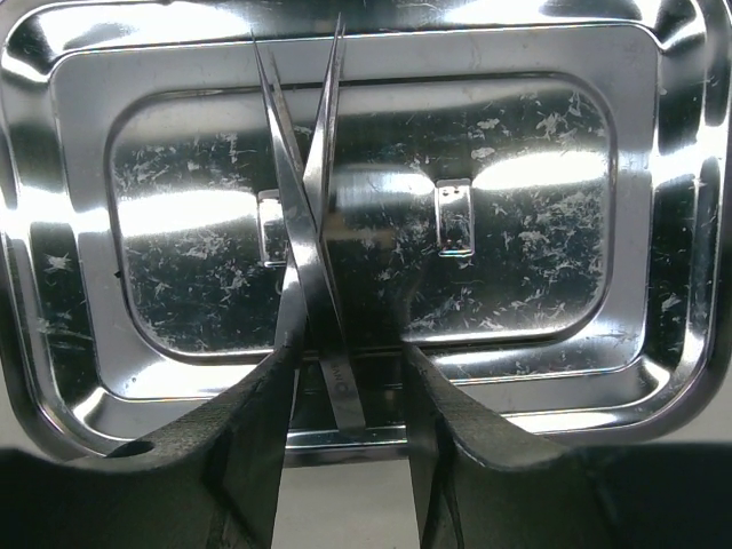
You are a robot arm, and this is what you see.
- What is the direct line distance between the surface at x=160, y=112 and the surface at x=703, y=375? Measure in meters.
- ~0.208 m
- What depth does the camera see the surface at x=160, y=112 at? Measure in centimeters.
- ~14.3 cm
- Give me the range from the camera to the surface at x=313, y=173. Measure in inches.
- ~5.8 in
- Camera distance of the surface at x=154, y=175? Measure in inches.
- ~5.7 in
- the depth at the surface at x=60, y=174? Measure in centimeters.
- ~14.4 cm
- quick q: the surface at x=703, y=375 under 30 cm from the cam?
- yes
